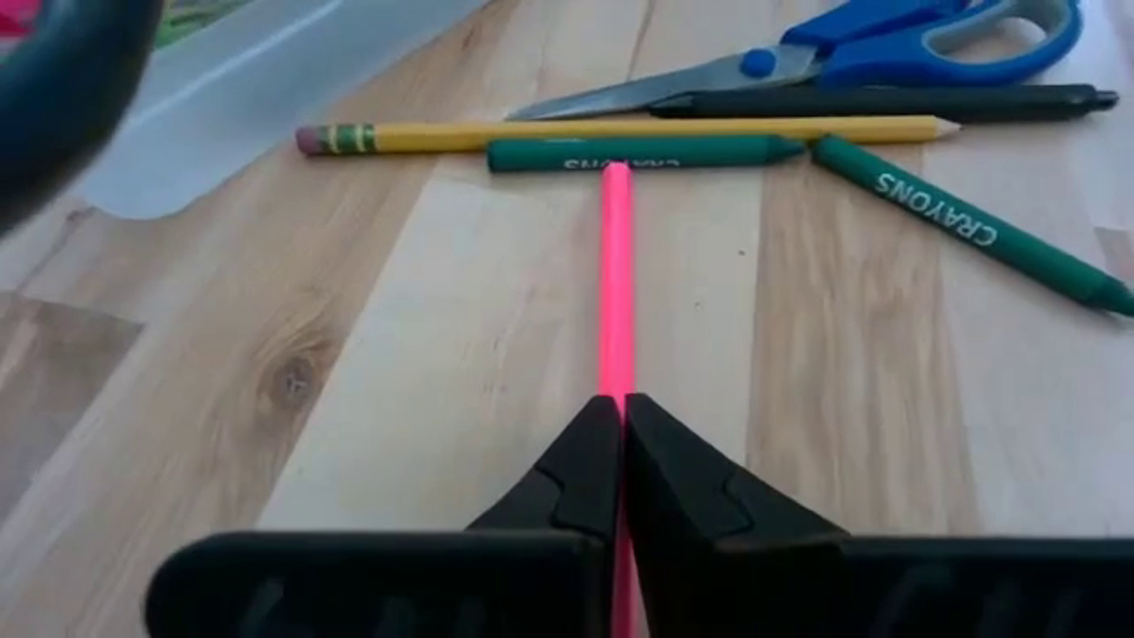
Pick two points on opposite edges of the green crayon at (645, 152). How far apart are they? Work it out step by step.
True size ~ 7.2 cm
Endpoints: (487, 156), (803, 149)
Size in pixels = sqrt((803 - 487)**2 + (156 - 149)**2) = 316 px
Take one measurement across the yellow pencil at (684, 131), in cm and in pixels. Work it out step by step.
True size ~ 15.5 cm
Endpoints: (296, 139), (959, 127)
Size in pixels = sqrt((959 - 296)**2 + (139 - 127)**2) = 663 px
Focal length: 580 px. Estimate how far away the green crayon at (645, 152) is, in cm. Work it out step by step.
Distance = focal length * true size / size in pixels = 580 * 7.2 / 316 = 13.2 cm
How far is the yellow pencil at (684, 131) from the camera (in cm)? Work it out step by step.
Distance = focal length * true size / size in pixels = 580 * 15.5 / 663 = 13.6 cm
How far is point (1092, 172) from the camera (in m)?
0.132
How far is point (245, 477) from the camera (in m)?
0.098
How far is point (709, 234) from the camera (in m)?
0.123
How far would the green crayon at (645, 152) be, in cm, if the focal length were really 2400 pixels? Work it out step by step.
Distance = focal length * true size / size in pixels = 2400 * 7.2 / 316 = 54.7 cm
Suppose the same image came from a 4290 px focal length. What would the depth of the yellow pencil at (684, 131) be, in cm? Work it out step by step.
Distance = focal length * true size / size in pixels = 4290 * 15.5 / 663 = 100.3 cm
